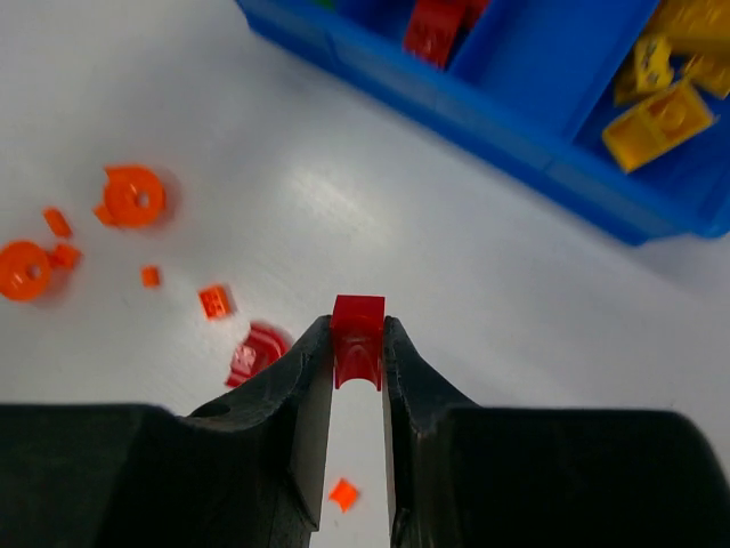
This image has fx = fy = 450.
the bright blue plastic tray located at column 536, row 154 range from camera (m) = 0.264
the white table located at column 342, row 182 depth (from camera) (m) = 0.337
pixel column 478, row 241 depth value (m) = 0.325
distance camera to pixel column 708, row 321 (m) = 0.308
further back: pixel column 373, row 195 or the small red arch-shaped plastic lego located at column 359, row 317 = pixel column 373, row 195
depth to pixel column 289, row 207 (m) = 0.340
estimated 3D distance, the bright blue plastic tray located at column 536, row 154 to the white table located at column 342, row 182 (m) = 0.140
